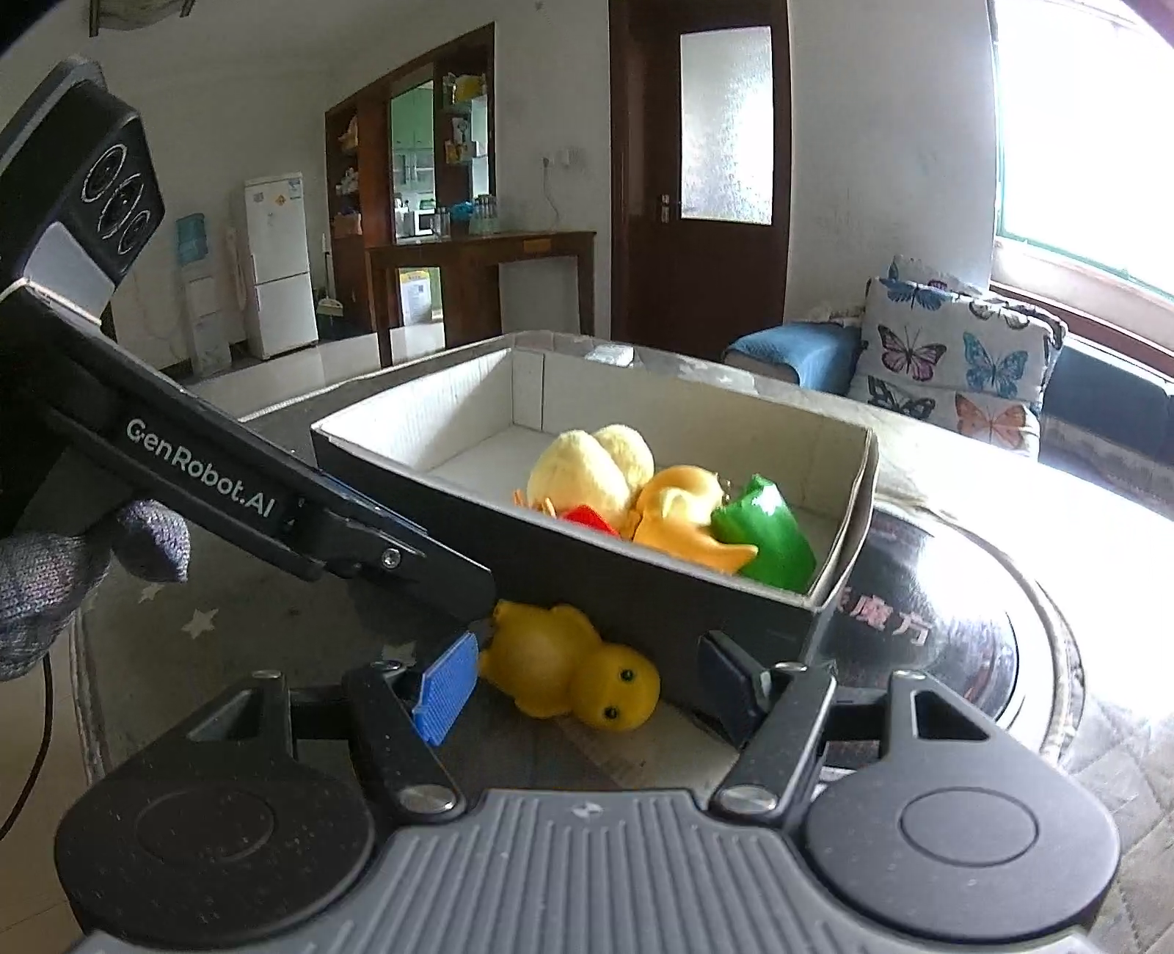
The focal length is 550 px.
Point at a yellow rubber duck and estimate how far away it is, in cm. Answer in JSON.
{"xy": [569, 668], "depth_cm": 19.5}
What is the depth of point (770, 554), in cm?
23.6
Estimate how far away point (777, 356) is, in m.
1.211
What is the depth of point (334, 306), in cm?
359.9
